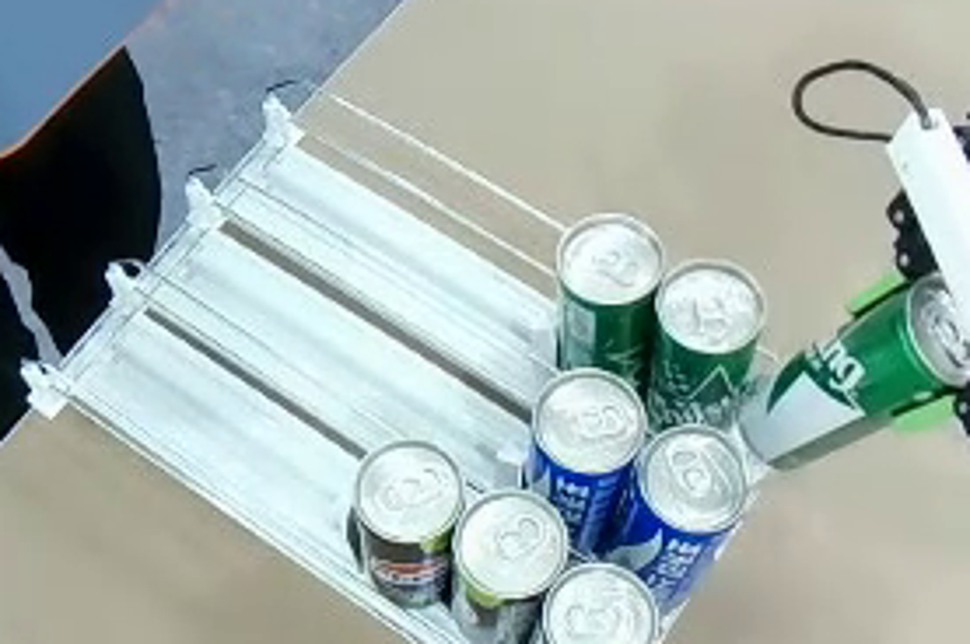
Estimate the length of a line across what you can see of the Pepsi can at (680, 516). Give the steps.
Real span: about 4.9 cm
Opposite edges: (629, 491), (726, 539)
Span in pixels = sqrt((726 - 629)^2 + (539 - 491)^2) = 108 px
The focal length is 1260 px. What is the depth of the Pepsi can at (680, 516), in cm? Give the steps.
Distance from the camera = focal length * real span / span in pixels = 1260 * 4.9 / 108 = 57.2 cm
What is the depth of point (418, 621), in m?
0.669
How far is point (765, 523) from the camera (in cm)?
68.1
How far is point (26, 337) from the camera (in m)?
1.150
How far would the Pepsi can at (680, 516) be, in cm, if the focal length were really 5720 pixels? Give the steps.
Distance from the camera = focal length * real span / span in pixels = 5720 * 4.9 / 108 = 259.5 cm
